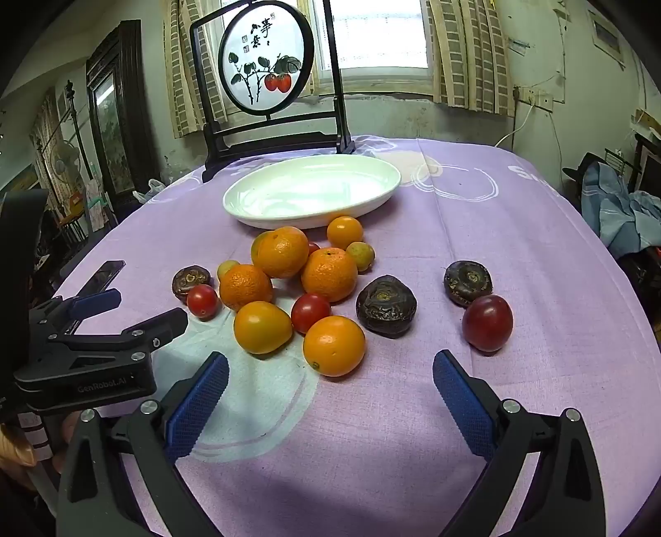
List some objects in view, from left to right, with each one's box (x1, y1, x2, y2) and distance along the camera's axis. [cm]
1. red cherry tomato: [187, 284, 219, 319], 20.1 cm
2. orange fruit: [219, 264, 273, 311], 18.8 cm
3. white oval plate: [223, 154, 401, 230], 37.4 cm
4. orange fruit: [233, 301, 292, 354], 16.3 cm
5. orange fruit: [251, 226, 309, 278], 18.8 cm
6. red cherry tomato: [264, 74, 278, 92], 41.7 cm
7. red cherry tomato: [277, 74, 292, 93], 40.1 cm
8. red cherry tomato: [291, 294, 331, 334], 17.9 cm
9. orange fruit: [301, 247, 358, 302], 19.3 cm
10. orange fruit: [303, 316, 366, 377], 14.4 cm
11. orange fruit: [327, 216, 363, 249], 24.6 cm
12. small green fruit: [346, 242, 375, 272], 22.5 cm
13. red cherry tomato: [462, 295, 514, 353], 14.2 cm

